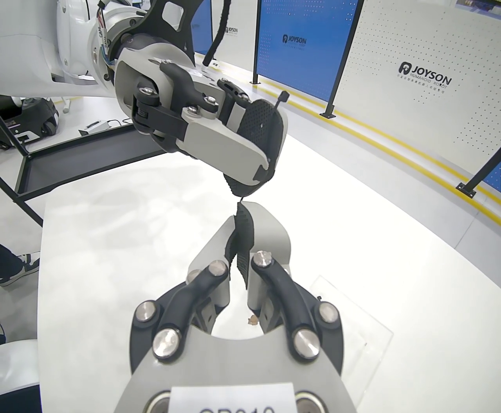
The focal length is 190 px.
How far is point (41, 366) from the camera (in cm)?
18.8
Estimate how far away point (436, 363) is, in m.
0.19
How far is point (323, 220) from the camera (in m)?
0.33
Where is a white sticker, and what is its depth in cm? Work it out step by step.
Location: (263, 397)
Endpoints: (170, 397), (294, 397)
Size in the image = 294 - 170 = 124 px
True size: about 3.2 cm
Distance = focal length * true size / size in the image = 190 * 3.2 / 124 = 4.9 cm
